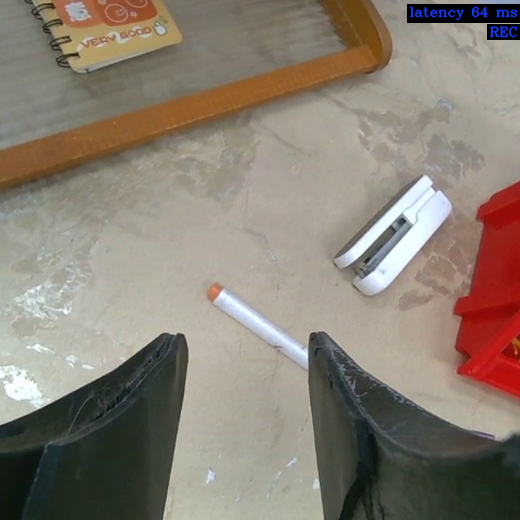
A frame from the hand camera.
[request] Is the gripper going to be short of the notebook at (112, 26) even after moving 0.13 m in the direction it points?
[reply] Yes.
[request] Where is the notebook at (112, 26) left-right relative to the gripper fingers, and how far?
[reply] 0.098 m left.
